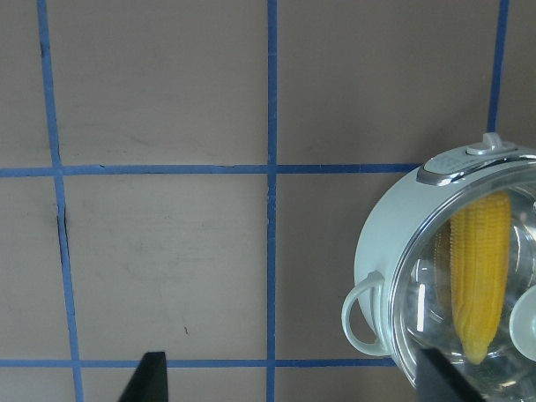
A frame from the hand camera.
On which side, left or right, of the fingers is the pot near x=382, y=256?
Answer: Right.
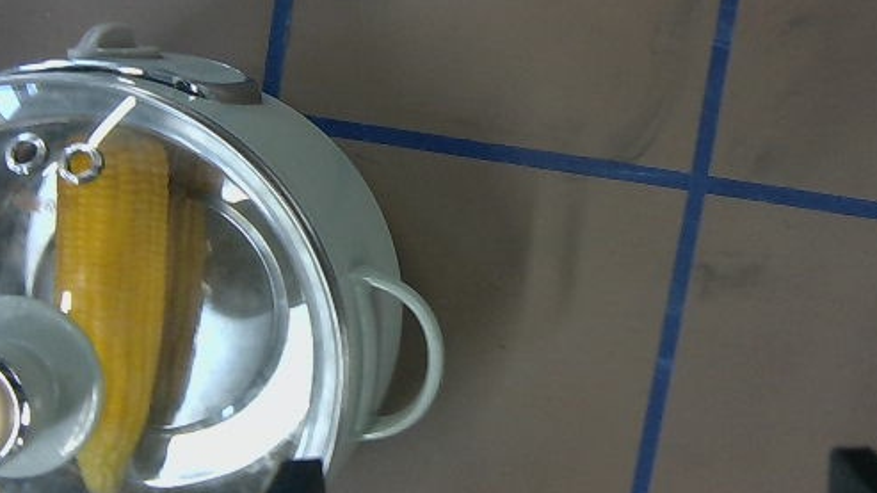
On which side, left or right, of the fingers is the pot near x=347, y=257?
Answer: Left.
